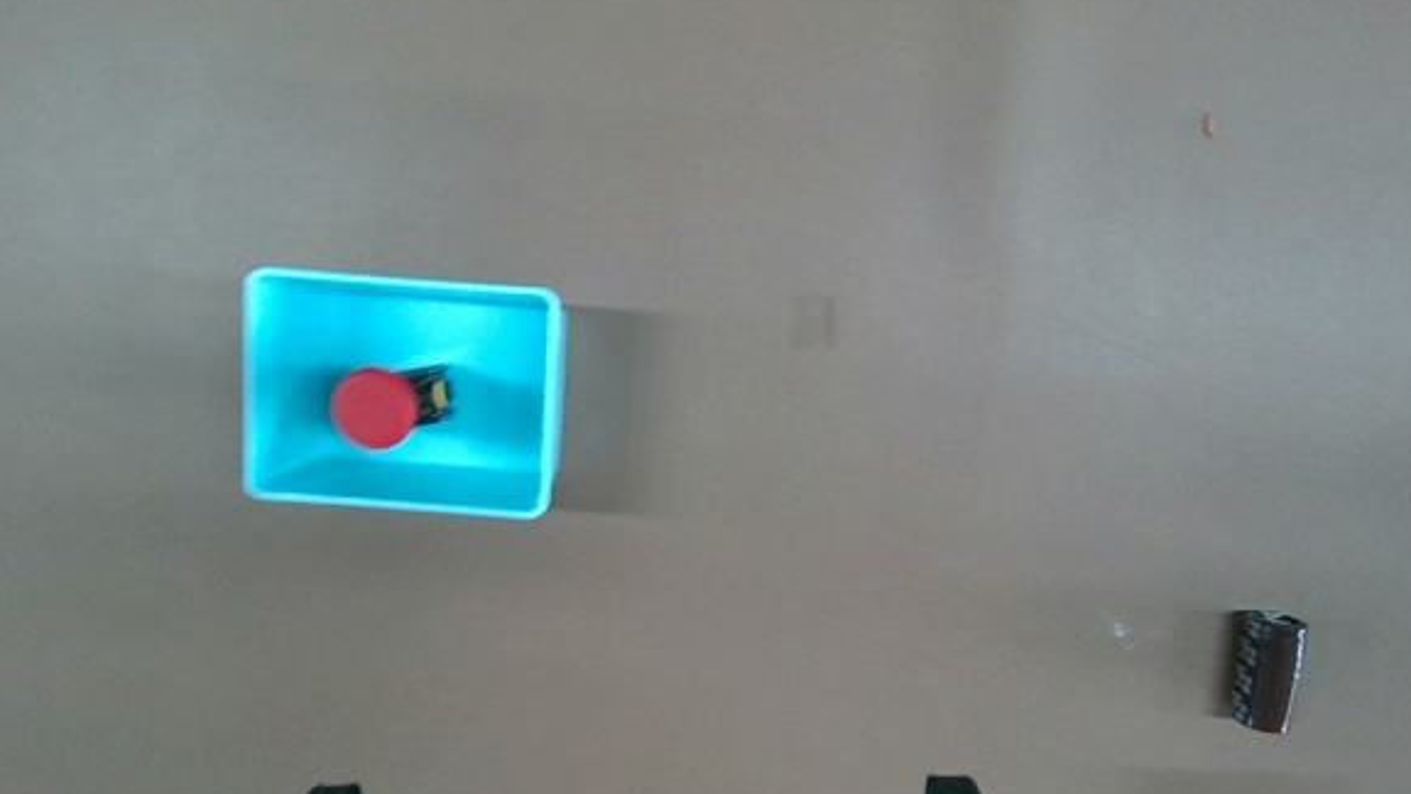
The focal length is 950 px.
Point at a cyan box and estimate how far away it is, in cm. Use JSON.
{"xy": [520, 400], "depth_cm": 51.5}
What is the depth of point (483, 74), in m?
0.49
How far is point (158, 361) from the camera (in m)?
0.51
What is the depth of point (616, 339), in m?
0.51
